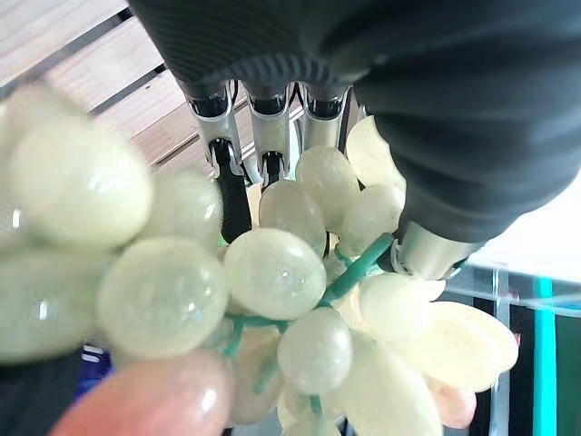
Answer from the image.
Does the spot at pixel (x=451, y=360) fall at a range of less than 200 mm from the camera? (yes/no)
yes
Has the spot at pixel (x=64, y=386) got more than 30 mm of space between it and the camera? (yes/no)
yes
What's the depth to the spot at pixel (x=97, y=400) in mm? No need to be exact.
From where the picture was taken, the spot at pixel (x=97, y=400) is about 66 mm away.
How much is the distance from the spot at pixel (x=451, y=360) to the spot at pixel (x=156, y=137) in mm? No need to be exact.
The Euclidean distance from the spot at pixel (x=451, y=360) to the spot at pixel (x=156, y=137) measures 472 mm.
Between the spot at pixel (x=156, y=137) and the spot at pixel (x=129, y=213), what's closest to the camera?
Between the spot at pixel (x=129, y=213) and the spot at pixel (x=156, y=137), the nearer to the camera turns out to be the spot at pixel (x=129, y=213).
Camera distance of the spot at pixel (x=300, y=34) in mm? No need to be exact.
The estimated depth of the spot at pixel (x=300, y=34) from the camera is 54 mm.
